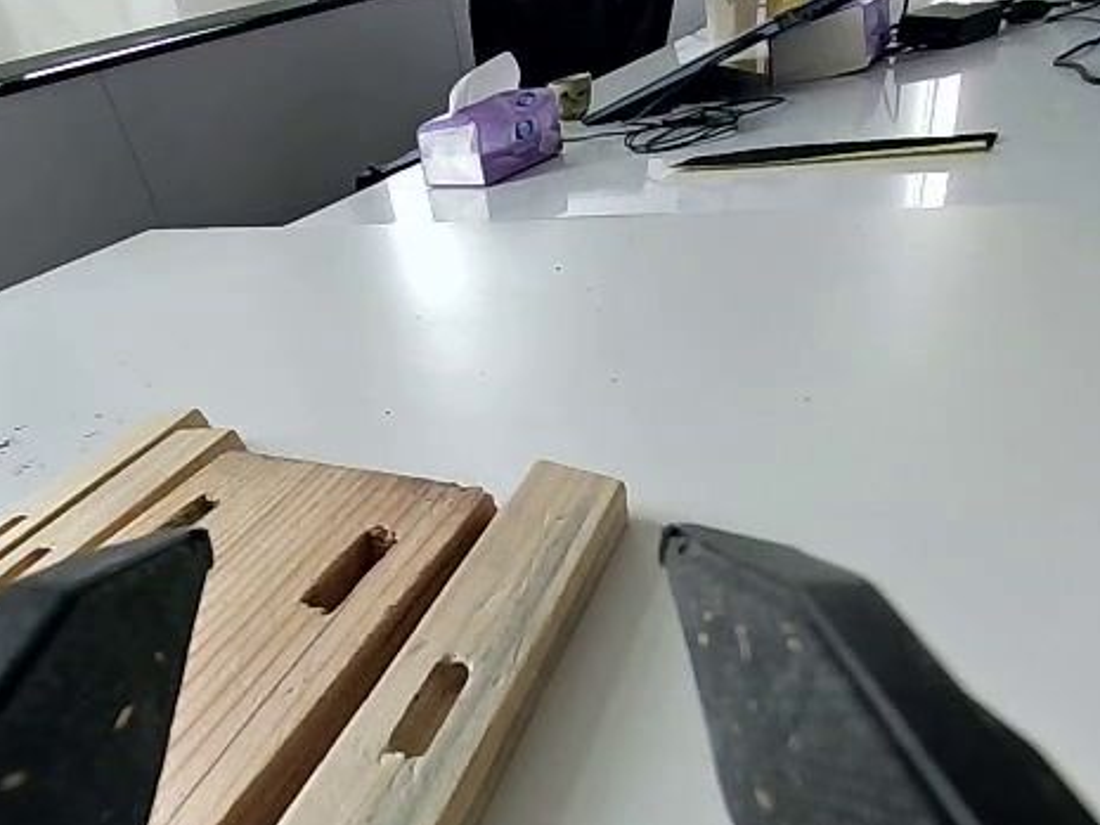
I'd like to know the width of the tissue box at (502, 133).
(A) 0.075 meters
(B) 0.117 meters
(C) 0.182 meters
(A)
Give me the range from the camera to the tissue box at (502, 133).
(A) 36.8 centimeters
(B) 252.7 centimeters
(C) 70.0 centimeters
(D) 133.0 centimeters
(C)
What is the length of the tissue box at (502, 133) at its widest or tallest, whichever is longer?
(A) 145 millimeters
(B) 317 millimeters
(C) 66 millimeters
(A)
